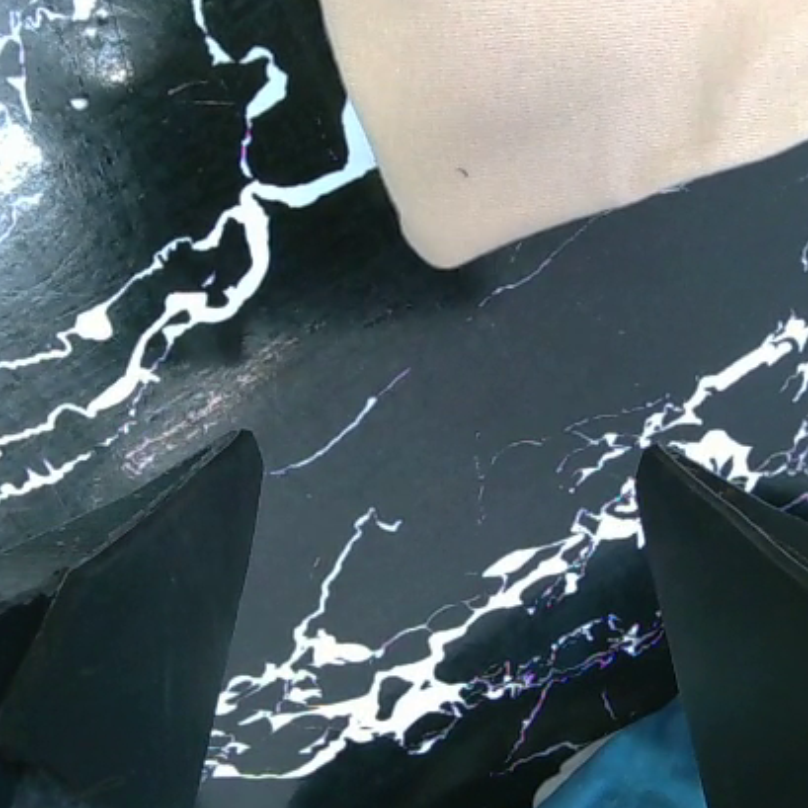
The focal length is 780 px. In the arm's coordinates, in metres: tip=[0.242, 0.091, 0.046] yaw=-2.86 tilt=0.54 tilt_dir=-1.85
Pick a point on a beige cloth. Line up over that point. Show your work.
Beige cloth: pixel (564, 46)
Spot straight below the gripper: (394, 380)
Offset right in the picture ≈ 0.026 m
Offset up in the picture ≈ 0.074 m
Picture right, in the arm's axes = (cos(yaw), sin(yaw)) = (cos(-2.86), sin(-2.86)) = (-0.961, -0.278)
Picture up, in the arm's axes = (-sin(yaw), cos(yaw)) = (0.278, -0.961)
Move = offset right · picture right + offset up · picture up = 0.026 · (-0.961, -0.278) + 0.074 · (0.278, -0.961) = (-0.004, -0.078) m
New position = tip + move = (0.242, 0.091) + (-0.004, -0.078) = (0.238, 0.013) m
Length of the move = √((-0.004)² + (-0.078)²) = 0.078 m
Lined up already (within 0.02 m)? 0.078 ≥ 0.02, so no
